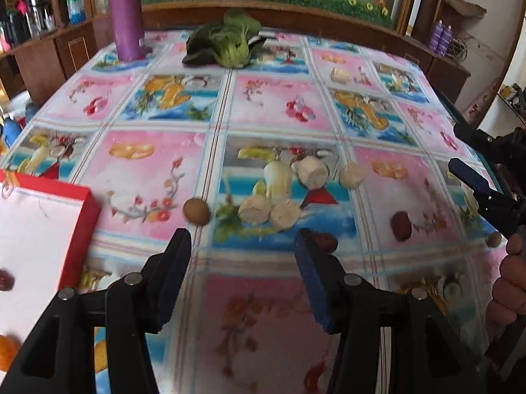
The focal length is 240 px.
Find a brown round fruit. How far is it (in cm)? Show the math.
Pixel: (196, 212)
Edges: (196, 197), (196, 226)
Apparent size = 226 − 197 = 29 px
Real size ≈ 2.2 cm
Distance = focal length × real size / apparent size = 240 × 2.2 / 29 = 18.2 cm
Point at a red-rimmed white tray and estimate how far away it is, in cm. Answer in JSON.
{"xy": [89, 208], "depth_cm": 16.5}
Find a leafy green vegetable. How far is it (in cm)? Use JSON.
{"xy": [225, 43], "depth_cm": 32.8}
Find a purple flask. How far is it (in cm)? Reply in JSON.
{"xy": [124, 8], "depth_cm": 31.7}
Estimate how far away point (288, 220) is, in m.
0.178
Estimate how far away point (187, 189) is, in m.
0.209
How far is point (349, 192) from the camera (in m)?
0.214
